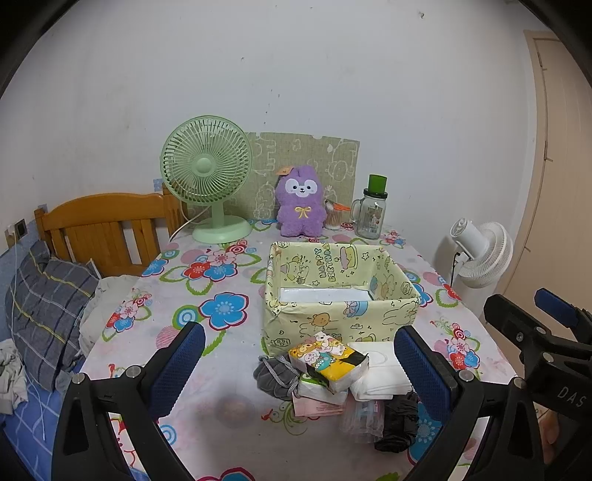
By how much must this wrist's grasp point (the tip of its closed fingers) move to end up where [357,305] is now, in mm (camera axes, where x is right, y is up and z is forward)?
(66, -17, 112)

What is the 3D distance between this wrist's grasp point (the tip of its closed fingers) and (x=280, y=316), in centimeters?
11.2

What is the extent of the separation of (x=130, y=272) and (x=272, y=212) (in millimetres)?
641

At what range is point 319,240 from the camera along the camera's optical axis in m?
0.614

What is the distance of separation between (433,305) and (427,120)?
0.642 m

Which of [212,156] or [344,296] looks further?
[212,156]

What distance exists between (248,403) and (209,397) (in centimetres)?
4.8

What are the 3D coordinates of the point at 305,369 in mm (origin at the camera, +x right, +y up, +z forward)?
(8, -114, 215)

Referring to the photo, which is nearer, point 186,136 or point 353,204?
point 186,136

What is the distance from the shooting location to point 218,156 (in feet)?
1.409

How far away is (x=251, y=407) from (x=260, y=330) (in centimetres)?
12.7

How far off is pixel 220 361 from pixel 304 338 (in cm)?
11.8

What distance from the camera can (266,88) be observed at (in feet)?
1.745

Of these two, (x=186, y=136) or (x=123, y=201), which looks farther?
(x=123, y=201)

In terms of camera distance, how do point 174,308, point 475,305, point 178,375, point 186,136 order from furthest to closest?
point 475,305 → point 186,136 → point 174,308 → point 178,375

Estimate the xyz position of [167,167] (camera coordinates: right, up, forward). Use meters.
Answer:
(-0.297, 0.206, 0.424)

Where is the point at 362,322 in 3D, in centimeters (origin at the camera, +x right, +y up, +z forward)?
(7.6, -7.6, 25.8)

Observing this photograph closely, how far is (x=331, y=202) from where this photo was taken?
682 millimetres

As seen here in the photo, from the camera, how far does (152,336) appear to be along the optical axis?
11.23 inches

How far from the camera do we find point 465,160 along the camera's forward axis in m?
0.672

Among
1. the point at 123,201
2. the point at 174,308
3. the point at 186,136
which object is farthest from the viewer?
the point at 123,201

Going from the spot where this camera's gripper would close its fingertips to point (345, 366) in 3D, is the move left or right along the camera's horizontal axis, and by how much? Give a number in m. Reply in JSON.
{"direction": "right", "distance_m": 0.045}

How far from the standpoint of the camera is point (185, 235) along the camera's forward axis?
0.595m

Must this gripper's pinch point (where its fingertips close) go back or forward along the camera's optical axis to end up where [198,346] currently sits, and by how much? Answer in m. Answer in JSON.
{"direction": "back", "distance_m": 0.031}

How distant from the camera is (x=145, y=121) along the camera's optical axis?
0.516 metres

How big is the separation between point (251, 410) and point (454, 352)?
315mm

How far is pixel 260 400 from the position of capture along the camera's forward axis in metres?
0.226
